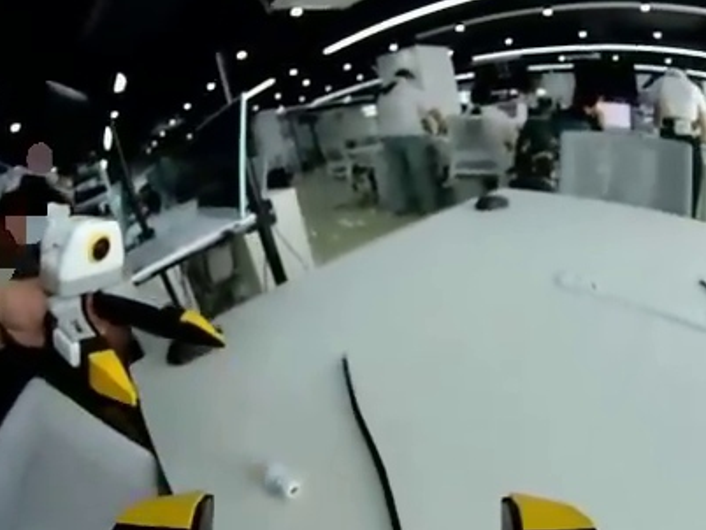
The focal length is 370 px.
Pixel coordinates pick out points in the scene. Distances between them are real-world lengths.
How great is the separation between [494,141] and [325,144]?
118.12 inches

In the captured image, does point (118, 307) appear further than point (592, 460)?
Yes

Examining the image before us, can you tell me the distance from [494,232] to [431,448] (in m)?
0.61

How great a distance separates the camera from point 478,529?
8.12 inches

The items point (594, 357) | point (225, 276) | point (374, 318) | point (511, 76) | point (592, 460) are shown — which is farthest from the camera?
point (511, 76)

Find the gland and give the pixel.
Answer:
(281, 483)

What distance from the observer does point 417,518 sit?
0.23 meters

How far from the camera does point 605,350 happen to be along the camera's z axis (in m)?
0.35

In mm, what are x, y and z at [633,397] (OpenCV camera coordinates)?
(283, 119, 275)

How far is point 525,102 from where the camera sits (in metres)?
3.21

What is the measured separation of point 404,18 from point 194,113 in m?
2.90

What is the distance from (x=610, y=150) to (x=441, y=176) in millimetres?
2554

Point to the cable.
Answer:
[387, 490]

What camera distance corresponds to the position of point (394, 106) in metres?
3.66

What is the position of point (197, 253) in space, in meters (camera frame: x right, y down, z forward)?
(-0.280, -0.027, 0.633)

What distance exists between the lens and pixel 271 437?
342 millimetres

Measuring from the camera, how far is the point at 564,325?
41.9 centimetres

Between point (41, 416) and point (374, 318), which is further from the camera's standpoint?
point (374, 318)

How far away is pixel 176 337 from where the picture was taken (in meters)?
0.29
